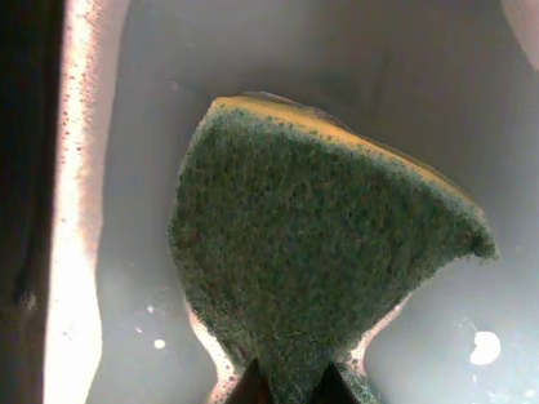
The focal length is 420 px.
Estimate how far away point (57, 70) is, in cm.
9.1
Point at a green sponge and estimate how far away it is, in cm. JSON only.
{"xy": [319, 223], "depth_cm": 8.1}
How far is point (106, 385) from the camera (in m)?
0.114
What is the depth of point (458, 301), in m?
0.106
